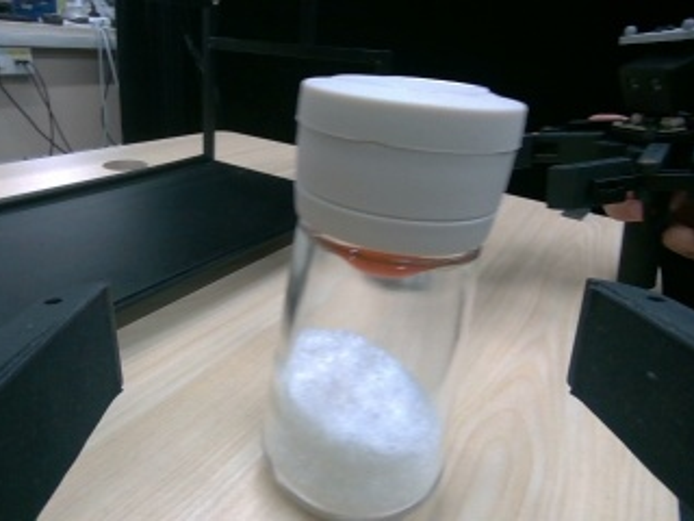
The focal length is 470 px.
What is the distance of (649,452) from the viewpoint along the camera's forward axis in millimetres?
79

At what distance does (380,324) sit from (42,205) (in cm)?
34.6

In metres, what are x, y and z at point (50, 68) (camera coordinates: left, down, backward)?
(0.998, -0.648, -1.497)

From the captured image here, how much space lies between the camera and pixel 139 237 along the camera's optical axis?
32.6 cm

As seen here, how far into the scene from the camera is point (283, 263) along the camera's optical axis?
33.9 centimetres

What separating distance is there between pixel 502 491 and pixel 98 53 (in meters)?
1.922

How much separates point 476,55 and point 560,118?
231 millimetres

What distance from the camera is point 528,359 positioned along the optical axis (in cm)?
26.8

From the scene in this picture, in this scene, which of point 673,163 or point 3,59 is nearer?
point 673,163

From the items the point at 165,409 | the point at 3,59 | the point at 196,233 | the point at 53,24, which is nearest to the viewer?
the point at 165,409

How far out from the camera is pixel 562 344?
0.286 m

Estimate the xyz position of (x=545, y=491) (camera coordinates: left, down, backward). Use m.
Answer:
(-0.076, 0.089, -0.188)

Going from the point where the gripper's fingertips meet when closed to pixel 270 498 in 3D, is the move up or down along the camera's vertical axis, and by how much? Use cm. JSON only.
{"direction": "down", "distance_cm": 7.8}

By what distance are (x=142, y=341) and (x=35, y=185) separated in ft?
1.002

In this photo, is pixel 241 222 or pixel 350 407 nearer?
pixel 350 407

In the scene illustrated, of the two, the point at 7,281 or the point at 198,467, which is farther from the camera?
the point at 7,281

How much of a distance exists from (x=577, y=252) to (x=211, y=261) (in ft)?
1.020

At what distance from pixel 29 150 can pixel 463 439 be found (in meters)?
1.791

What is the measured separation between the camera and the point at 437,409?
0.508 feet

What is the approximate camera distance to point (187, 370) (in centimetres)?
22.2

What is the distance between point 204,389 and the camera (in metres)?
0.212

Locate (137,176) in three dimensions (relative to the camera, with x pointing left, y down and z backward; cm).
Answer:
(20.1, -8.0, -43.6)

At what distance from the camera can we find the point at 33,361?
62 mm

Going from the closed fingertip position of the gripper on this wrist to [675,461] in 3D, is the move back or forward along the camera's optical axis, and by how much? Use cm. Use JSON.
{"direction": "back", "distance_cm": 3.9}

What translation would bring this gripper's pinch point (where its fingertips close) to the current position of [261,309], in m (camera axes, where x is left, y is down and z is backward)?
(0.052, 0.022, -0.167)

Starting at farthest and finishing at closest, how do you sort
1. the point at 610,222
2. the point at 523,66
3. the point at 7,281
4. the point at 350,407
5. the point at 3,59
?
the point at 3,59 > the point at 523,66 > the point at 610,222 > the point at 7,281 > the point at 350,407

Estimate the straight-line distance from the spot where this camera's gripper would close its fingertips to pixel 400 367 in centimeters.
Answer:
3.9
